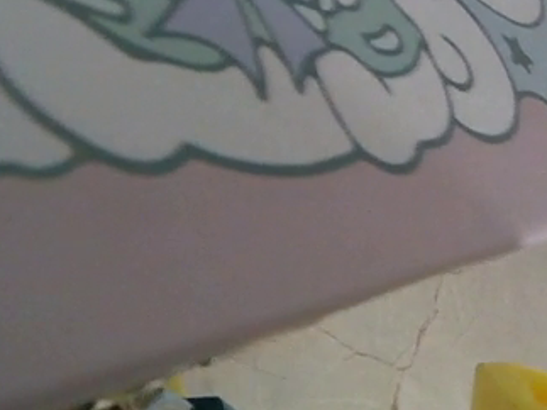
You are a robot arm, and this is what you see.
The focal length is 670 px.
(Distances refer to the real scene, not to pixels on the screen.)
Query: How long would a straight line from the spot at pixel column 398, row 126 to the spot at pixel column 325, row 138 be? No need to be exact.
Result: I get 1 centimeter.
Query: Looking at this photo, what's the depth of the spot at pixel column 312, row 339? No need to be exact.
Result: Depth: 14 centimeters.
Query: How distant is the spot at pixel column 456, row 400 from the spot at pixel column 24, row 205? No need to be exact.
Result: Looks like 14 centimeters.
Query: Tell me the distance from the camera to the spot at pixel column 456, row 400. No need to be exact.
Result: Its depth is about 16 centimeters.
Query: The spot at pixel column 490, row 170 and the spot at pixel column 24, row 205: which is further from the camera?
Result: The spot at pixel column 490, row 170 is the farther one.
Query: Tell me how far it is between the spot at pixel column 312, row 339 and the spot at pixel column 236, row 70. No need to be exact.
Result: approx 9 centimeters
